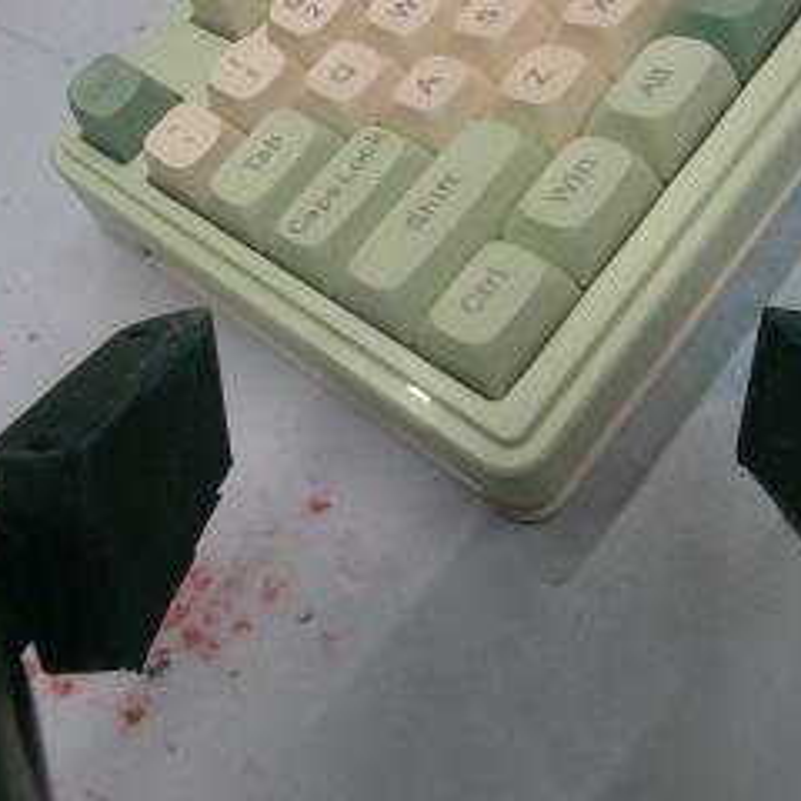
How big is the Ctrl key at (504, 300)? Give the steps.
Real size ≈ 2.2 cm
Endpoints: (452, 370), (537, 259)
Size in pixels = √((537 - 452)² + (370 - 259)²) = 140 px
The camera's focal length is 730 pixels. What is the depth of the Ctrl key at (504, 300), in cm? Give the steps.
Distance from the camera = focal length × real size / size in pixels = 730 × 2.2 / 140 = 11.5 cm
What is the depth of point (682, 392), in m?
0.126
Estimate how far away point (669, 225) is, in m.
0.115
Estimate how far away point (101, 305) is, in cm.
18.2
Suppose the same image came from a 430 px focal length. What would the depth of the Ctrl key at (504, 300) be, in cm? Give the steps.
Distance from the camera = focal length × real size / size in pixels = 430 × 2.2 / 140 = 6.8 cm
